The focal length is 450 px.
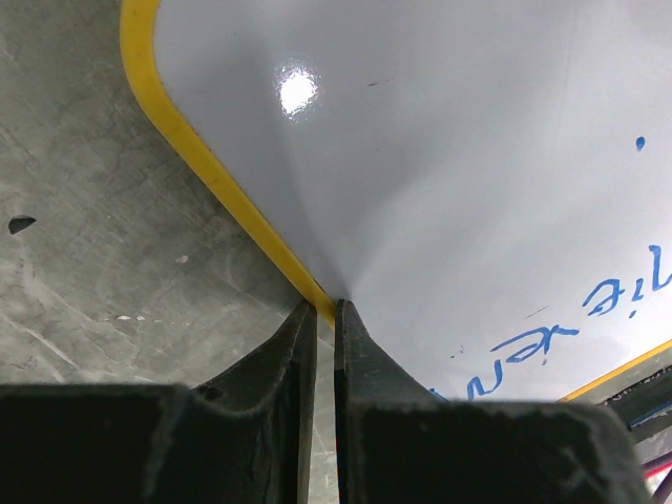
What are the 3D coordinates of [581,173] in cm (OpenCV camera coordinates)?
(8.0, -2.5, 14.5)

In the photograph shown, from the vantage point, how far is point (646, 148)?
5.75 inches

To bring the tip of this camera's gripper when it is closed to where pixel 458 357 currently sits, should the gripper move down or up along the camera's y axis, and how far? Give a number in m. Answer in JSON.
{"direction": "down", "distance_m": 0.027}

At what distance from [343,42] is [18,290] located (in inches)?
3.97

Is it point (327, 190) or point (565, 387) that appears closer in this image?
point (327, 190)

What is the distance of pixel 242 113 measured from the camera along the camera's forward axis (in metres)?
0.10

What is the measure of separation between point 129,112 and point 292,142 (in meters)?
0.04

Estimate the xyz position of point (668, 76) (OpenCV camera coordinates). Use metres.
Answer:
(0.097, -0.051, 0.129)

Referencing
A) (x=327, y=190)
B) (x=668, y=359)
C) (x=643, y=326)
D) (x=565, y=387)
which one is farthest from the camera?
(x=668, y=359)

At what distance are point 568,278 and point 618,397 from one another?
0.18 meters

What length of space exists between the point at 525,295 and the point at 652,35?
0.321 feet

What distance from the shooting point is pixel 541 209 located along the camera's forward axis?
0.493 ft

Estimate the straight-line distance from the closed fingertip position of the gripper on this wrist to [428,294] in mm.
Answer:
38

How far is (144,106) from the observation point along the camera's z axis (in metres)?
0.09

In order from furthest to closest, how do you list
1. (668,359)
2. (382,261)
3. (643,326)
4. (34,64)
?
(668,359) → (643,326) → (382,261) → (34,64)

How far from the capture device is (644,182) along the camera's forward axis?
0.16 metres

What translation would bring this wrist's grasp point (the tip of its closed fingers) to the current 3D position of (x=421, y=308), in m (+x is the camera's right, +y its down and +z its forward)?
(0.034, 0.002, 0.016)

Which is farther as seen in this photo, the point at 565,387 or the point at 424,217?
the point at 565,387

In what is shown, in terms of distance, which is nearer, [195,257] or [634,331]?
[195,257]

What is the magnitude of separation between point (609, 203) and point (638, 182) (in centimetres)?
1.2

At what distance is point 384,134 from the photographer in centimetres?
11.5

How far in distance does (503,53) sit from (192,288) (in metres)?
0.10

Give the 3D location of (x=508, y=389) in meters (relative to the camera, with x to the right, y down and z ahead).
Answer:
(0.088, 0.070, 0.228)

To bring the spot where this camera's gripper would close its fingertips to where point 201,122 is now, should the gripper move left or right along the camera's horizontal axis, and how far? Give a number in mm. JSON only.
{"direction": "left", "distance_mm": 27}

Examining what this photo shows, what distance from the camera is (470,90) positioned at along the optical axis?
0.11 meters

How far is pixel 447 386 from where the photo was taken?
0.21m

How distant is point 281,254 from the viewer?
129 millimetres
